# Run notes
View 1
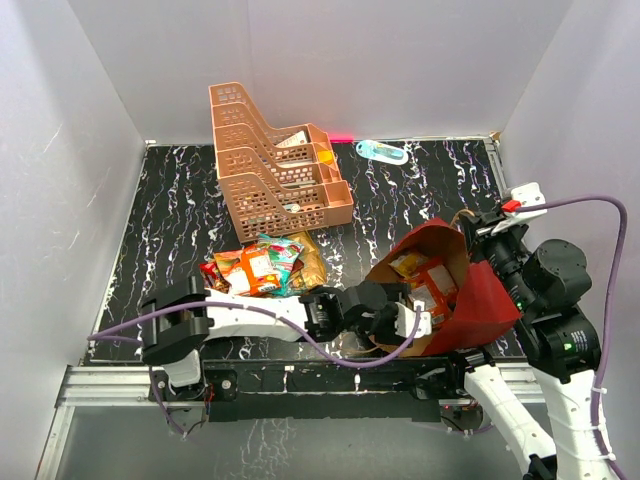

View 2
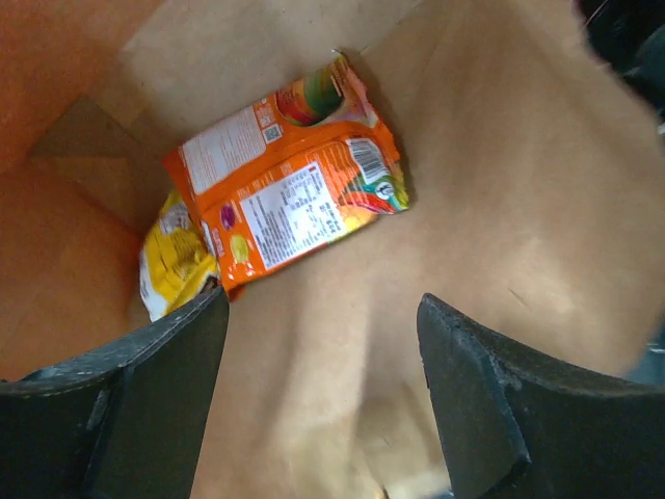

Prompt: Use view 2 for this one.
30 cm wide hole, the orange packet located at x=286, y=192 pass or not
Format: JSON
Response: {"value": true}

